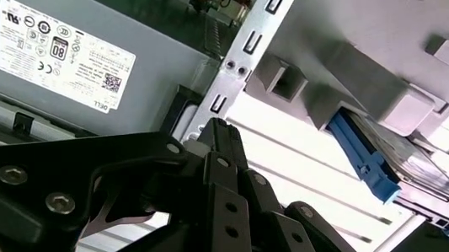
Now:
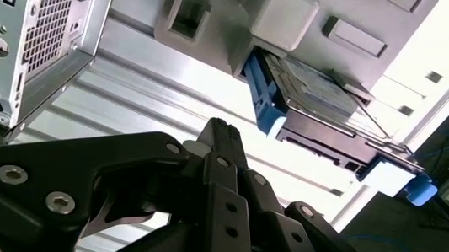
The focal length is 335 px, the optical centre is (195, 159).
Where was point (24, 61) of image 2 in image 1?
hidden
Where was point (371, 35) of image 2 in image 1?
[435, 95]
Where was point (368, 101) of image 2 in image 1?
[432, 152]
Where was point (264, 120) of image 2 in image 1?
[379, 189]
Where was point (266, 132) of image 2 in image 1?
[383, 200]
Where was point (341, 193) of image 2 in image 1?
[390, 222]
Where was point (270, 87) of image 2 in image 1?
[375, 156]
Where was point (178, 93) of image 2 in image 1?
[255, 134]
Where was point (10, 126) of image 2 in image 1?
hidden
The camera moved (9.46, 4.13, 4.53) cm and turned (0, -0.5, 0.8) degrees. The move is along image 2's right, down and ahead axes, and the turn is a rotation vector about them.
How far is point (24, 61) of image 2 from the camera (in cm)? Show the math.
Same point in image 1: hidden, so can't triangulate
Estimated depth ≈ 16.7 cm
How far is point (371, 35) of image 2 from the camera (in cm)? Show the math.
Same point in image 1: (435, 95)
Lens distortion: small
Without the rotation = (435, 95) rotated by (0, 0.5, -0.8) degrees = (439, 91)
Parallax in x = 439 − 371 = 68 px
Pixels from centre = 439 − 195 = 244 px
Depth = (focal length × move right − pixels from centre × move ahead) / parallax = (335 × 9.46 − 244 × 4.53) / 68 = (3169.1 − 1105.32) / 68 = 2063.78 / 68 = 30.3 cm
